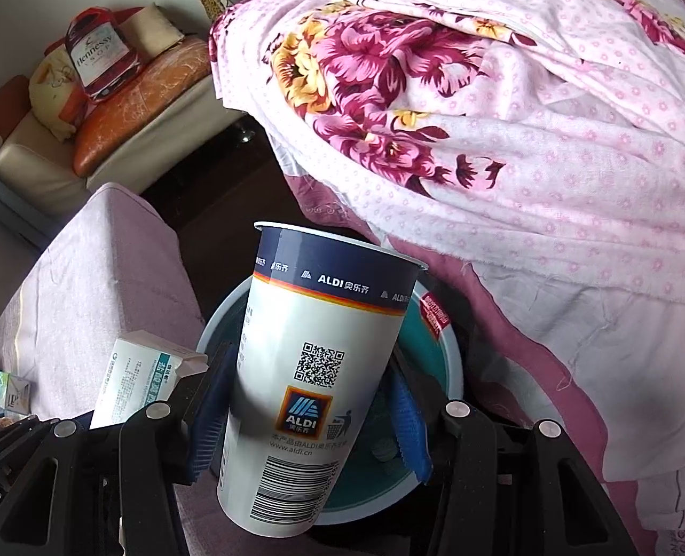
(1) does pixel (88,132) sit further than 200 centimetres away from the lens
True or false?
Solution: false
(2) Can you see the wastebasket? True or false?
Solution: true
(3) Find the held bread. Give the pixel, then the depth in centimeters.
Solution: I'd need a view that shows the held bread, and this one doesn't.
